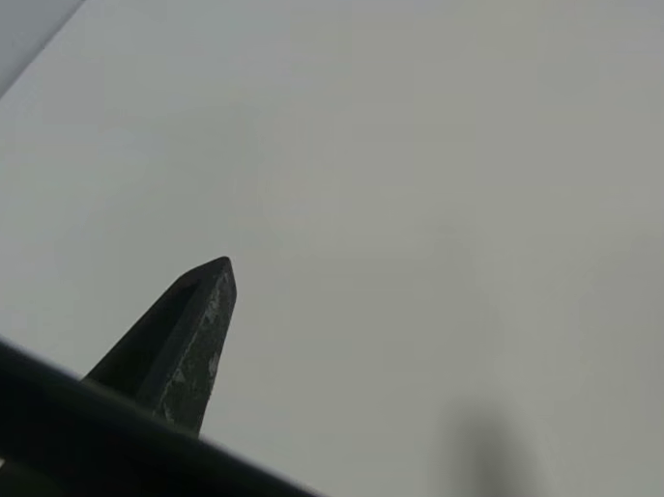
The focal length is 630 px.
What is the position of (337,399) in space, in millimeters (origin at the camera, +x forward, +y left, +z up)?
(211, -3, -51)

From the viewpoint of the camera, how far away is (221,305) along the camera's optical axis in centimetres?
11.4

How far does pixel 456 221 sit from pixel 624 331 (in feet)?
0.29

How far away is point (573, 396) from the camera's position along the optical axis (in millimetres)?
194

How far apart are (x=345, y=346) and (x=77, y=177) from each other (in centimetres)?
19.1

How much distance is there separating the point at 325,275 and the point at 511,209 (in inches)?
3.41

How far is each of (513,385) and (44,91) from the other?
1.166 ft

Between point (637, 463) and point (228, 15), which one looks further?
point (228, 15)

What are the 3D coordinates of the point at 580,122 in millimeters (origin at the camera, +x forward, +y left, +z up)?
(308, -127, 64)

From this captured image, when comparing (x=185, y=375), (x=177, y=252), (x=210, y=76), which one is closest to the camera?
(x=185, y=375)

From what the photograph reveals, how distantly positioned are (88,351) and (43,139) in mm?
177

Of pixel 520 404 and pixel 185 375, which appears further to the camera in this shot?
pixel 520 404

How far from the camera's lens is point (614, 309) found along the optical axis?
217mm

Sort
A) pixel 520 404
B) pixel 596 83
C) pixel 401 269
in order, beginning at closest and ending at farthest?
pixel 520 404 < pixel 401 269 < pixel 596 83

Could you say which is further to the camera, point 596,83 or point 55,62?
point 55,62

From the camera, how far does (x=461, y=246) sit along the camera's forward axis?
0.26m

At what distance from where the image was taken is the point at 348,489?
18.5 centimetres

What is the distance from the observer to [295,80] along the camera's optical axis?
38.5cm

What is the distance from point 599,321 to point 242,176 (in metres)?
0.18

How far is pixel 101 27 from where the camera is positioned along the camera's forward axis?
0.49 m

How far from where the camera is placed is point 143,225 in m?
0.30

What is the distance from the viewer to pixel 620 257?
0.24 m

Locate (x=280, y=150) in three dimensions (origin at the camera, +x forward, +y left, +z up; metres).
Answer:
(0.331, 0.025, 0.050)
